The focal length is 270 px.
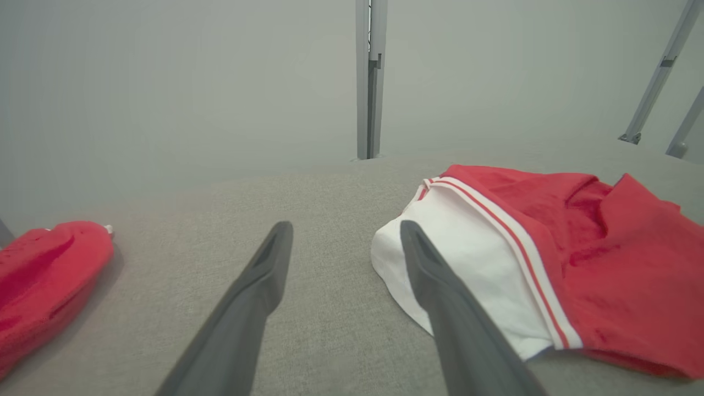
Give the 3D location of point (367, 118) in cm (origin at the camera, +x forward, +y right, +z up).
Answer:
(74.1, 4.2, 25.4)

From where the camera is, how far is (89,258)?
22.4 centimetres

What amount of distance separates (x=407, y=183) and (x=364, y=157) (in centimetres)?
45.3

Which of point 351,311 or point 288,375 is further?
point 351,311

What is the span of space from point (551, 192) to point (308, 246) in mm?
230

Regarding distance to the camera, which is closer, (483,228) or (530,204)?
(483,228)

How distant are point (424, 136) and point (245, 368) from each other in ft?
2.689

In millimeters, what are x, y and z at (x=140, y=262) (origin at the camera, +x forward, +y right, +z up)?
(252, -202, -50)

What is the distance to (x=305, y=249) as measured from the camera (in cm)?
25.6

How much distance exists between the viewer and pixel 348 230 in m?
0.279

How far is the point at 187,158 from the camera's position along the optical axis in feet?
2.204

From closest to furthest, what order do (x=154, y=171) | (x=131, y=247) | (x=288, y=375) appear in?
(x=288, y=375)
(x=131, y=247)
(x=154, y=171)

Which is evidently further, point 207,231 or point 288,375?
point 207,231

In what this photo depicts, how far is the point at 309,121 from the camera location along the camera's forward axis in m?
0.695

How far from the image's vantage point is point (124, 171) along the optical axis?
0.653 meters

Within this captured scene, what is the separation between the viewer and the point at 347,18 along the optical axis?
23.42 inches

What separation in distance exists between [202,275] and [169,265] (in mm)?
41

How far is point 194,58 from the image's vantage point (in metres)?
0.565

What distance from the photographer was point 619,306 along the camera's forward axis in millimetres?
190

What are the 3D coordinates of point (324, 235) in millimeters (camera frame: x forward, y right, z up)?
(272, -27, -25)

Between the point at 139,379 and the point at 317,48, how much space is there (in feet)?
2.161

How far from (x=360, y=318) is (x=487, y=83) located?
0.801 m

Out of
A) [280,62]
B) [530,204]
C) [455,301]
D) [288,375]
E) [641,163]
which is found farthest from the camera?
[280,62]
